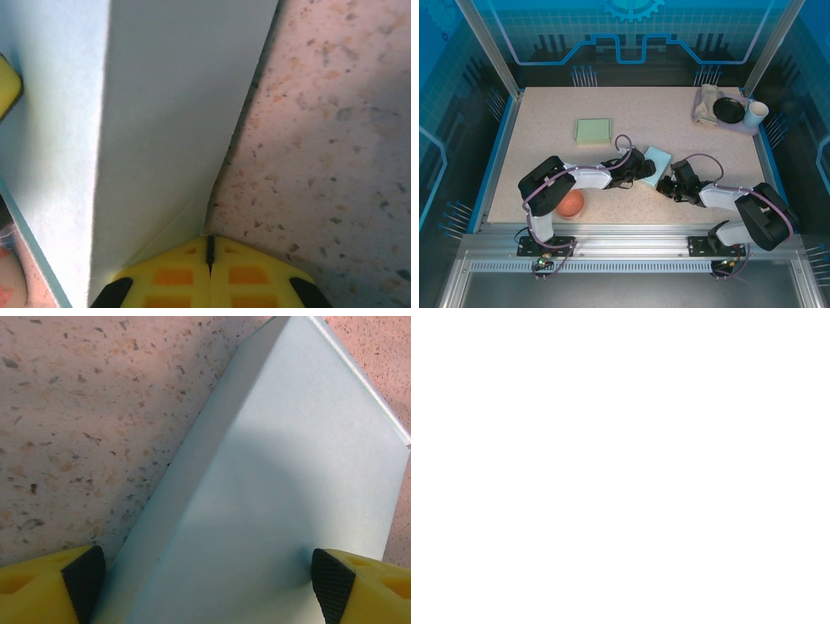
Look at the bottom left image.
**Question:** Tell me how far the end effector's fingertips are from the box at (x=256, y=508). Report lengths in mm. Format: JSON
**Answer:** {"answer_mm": 28}

